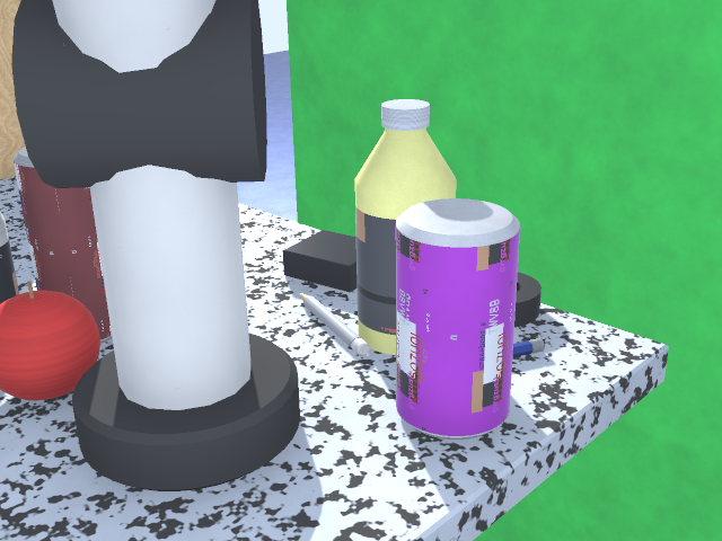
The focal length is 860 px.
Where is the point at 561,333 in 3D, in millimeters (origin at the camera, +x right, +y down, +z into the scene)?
(138, 43, 595)

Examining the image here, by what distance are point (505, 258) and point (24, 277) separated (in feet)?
1.425

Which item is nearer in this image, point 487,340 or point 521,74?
point 487,340

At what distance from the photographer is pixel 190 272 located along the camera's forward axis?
0.421 m

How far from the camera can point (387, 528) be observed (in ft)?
1.356

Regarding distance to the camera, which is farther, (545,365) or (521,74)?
(521,74)

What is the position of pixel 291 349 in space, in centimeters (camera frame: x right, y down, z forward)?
(-4.7, 5.4, 57.9)

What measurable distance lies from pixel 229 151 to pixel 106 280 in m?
0.104

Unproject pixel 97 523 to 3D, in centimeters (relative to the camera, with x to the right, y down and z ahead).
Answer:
(-12.9, 12.4, 42.0)

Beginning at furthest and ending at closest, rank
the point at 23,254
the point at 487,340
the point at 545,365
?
the point at 23,254 → the point at 545,365 → the point at 487,340

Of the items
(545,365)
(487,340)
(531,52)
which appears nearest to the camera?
(487,340)

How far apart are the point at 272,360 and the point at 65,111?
18.8cm

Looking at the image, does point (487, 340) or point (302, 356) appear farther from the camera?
point (302, 356)

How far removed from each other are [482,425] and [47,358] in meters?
0.250

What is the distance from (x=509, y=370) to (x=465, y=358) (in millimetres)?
37

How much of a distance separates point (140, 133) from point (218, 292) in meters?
0.093

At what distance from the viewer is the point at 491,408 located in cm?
47.3

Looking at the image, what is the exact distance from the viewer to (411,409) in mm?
481

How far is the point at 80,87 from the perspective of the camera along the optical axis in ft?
1.220

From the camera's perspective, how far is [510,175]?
1.032 m

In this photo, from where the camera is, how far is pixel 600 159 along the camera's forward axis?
942 mm

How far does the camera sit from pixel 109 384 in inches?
18.63

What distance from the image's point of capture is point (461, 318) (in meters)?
0.445
